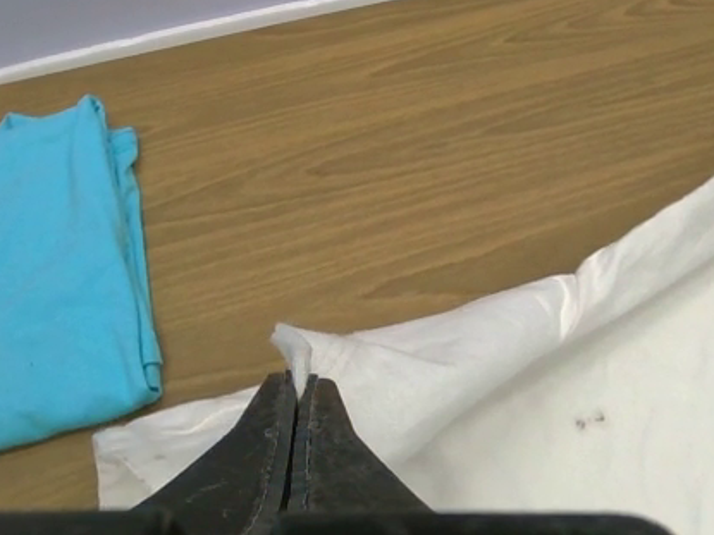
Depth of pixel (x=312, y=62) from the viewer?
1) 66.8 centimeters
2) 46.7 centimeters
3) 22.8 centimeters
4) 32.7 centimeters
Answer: 2)
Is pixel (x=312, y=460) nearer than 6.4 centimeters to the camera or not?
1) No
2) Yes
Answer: 1)
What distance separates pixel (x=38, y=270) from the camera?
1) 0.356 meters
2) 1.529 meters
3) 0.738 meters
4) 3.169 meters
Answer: 1)
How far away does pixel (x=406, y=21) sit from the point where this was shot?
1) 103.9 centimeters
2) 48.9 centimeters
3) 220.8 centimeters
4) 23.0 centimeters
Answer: 2)
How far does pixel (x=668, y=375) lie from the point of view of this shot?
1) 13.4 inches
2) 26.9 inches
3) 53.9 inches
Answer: 1)
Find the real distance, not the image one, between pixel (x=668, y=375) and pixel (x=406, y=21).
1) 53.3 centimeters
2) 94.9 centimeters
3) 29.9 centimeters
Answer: 3)
